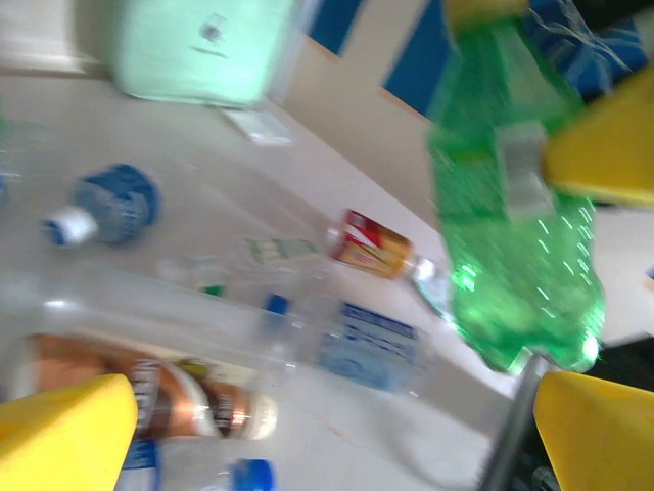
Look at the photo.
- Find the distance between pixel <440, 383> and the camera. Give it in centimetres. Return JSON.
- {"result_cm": 42.5}
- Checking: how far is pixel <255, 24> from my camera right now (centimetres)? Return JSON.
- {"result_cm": 61.8}
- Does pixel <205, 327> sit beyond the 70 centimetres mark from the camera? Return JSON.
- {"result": false}
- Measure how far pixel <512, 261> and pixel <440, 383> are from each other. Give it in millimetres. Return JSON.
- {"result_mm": 304}
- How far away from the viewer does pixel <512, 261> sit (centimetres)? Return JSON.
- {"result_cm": 15.9}
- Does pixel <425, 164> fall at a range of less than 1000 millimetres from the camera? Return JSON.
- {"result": true}
